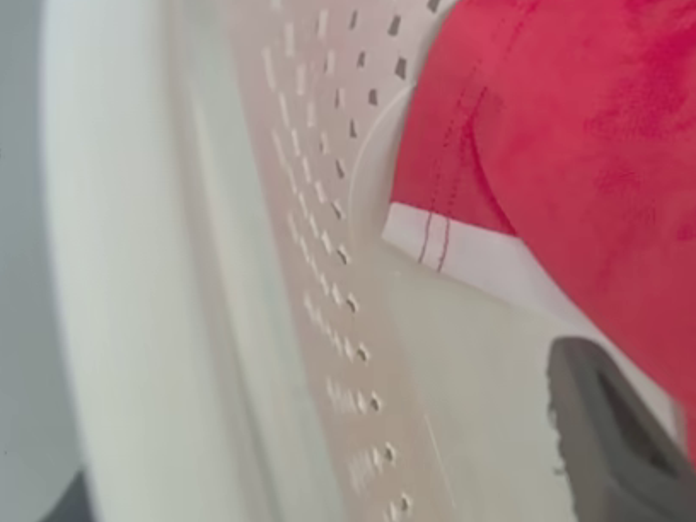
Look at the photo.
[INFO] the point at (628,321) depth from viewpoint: 8 inches
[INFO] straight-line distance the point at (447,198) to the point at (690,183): 2 inches
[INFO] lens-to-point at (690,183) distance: 8 inches
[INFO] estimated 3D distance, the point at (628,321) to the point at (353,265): 3 inches
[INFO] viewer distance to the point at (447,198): 8 inches
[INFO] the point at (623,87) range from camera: 8 inches
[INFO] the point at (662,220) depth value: 8 inches
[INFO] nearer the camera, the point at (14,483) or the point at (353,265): the point at (353,265)
